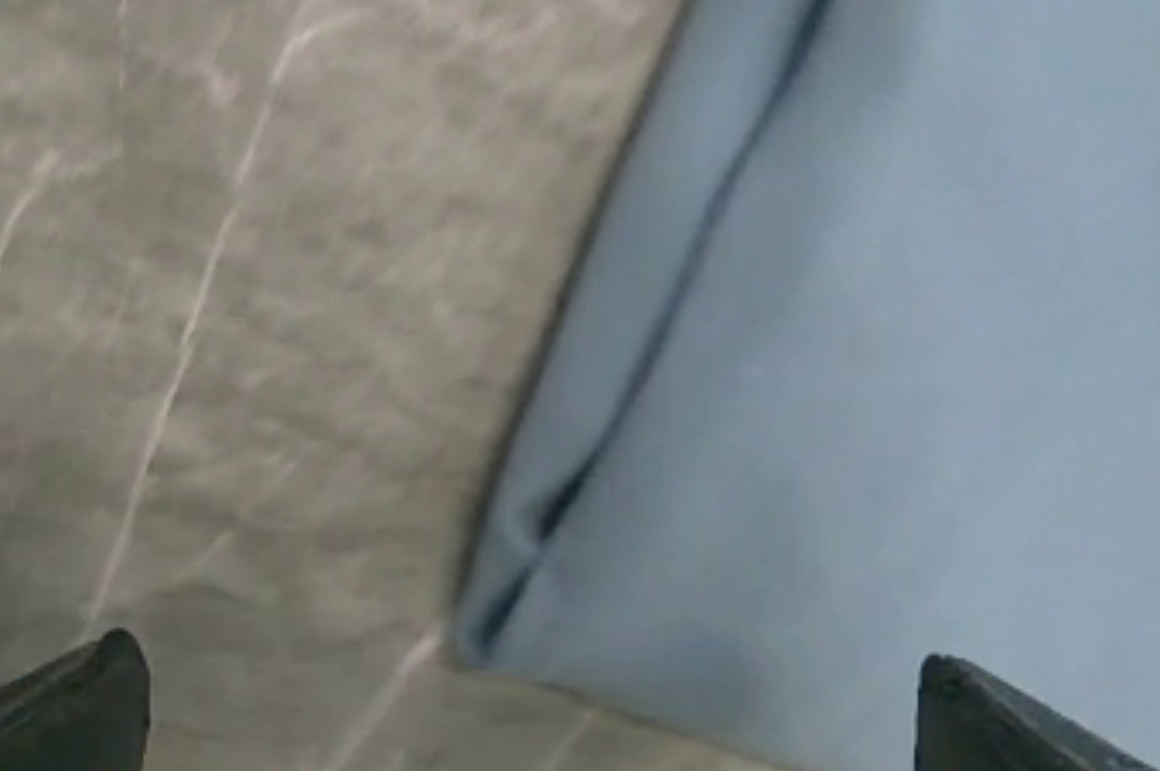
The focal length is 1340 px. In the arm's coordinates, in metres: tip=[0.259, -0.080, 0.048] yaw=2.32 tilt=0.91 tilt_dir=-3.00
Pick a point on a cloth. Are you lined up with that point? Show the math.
Cloth: at (1079, 288)
Spot straight below the gripper: (366, 608)
Gap right in the image: about 0.128 m
Gap up in the image: about 0.044 m
Image right, in the arm's axes = (cos(yaw), sin(yaw)) = (cos(2.32), sin(2.32)) = (-0.681, 0.732)
Image up, in the arm's axes = (-sin(yaw), cos(yaw)) = (-0.732, -0.681)
Move = gap right * image right + gap up * image up = 0.128 * (-0.681, 0.732) + 0.044 * (-0.732, -0.681) = (-0.119, 0.064) m
Goal = tip + move = (0.259, -0.080) + (-0.119, 0.064) = (0.140, -0.016) m
Distance to move = sqrt((-0.119)^2 + 0.064^2) = 0.135 m
Lined up (within 0.02 m)? 0.135 >= 0.02, so no
